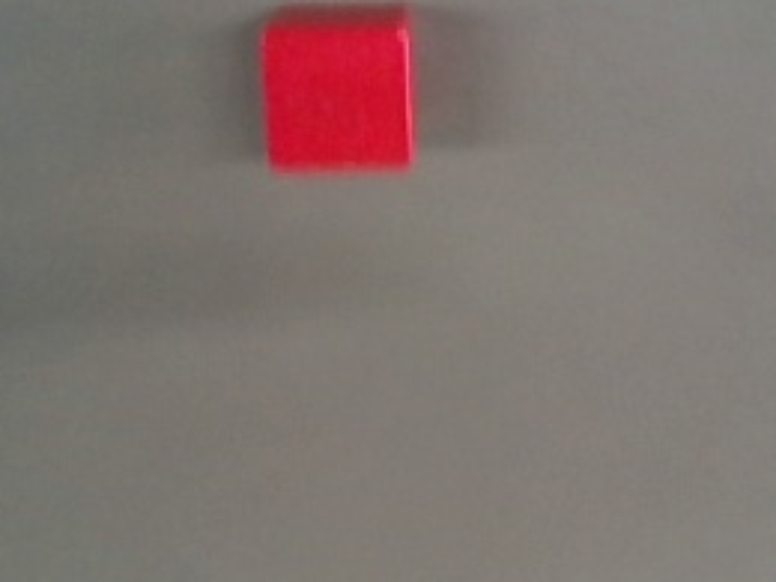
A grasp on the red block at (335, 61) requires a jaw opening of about 5 centimetres.
